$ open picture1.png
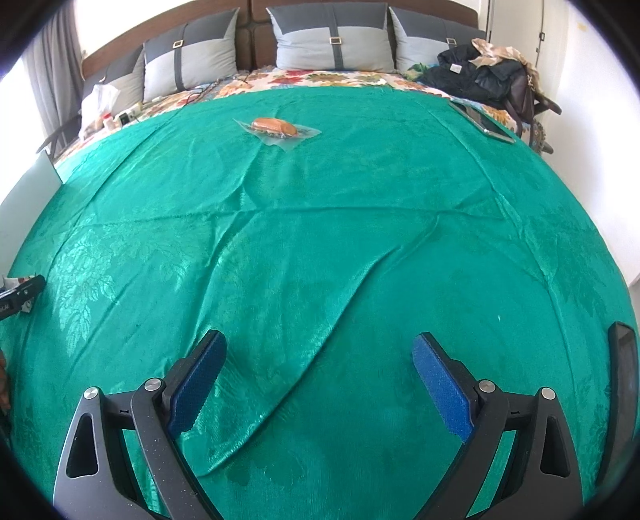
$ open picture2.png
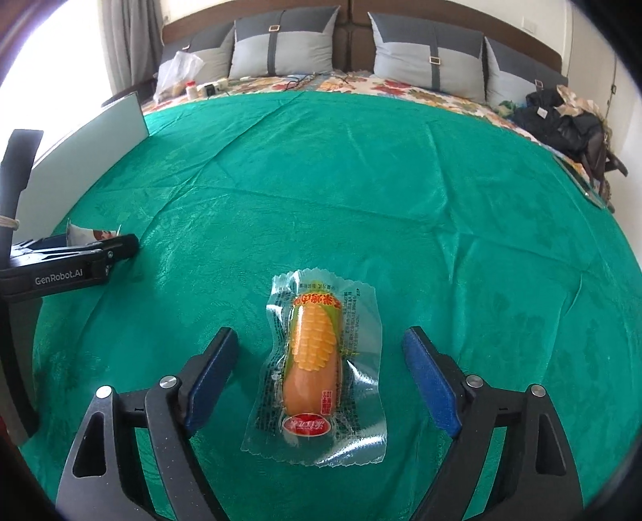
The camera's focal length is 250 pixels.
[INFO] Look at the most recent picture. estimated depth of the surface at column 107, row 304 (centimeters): 13.2
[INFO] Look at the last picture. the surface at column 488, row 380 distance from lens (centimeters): 10.0
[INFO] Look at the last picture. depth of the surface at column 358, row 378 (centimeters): 10.3
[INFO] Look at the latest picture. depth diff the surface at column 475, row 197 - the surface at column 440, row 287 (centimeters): 5.6
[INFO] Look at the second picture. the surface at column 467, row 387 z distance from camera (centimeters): 6.4
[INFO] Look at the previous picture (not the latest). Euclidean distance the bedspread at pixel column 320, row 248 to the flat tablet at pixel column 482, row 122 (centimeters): 41.7
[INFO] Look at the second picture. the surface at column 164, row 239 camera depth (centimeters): 16.9
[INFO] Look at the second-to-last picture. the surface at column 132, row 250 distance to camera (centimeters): 16.5
